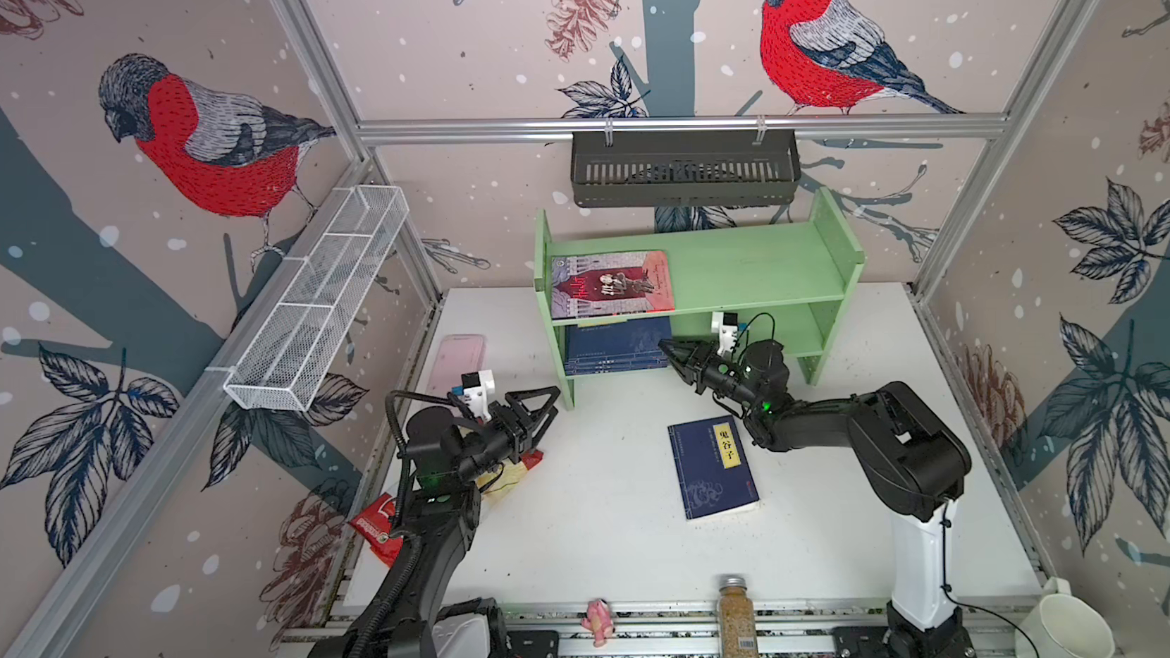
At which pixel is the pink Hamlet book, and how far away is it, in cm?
(583, 284), 84.7 cm
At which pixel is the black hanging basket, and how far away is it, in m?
(691, 168), 1.071 m
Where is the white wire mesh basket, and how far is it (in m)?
(280, 368), 0.705 m
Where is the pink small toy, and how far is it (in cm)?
(599, 620), 75.6 cm
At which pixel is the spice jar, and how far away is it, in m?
(737, 630), 0.724 m
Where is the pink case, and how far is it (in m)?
(456, 355), 1.076 m
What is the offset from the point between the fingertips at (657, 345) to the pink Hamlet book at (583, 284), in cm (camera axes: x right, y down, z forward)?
-12.4, -10.1, -5.5
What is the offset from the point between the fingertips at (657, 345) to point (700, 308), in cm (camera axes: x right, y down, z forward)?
6.7, -6.1, -7.9
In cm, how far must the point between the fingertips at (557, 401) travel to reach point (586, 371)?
12.8
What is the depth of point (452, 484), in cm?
65.1
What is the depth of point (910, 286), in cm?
125.2
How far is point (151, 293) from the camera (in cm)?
59.4
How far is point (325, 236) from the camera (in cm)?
82.2
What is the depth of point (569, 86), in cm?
91.4
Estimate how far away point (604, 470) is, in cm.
93.4
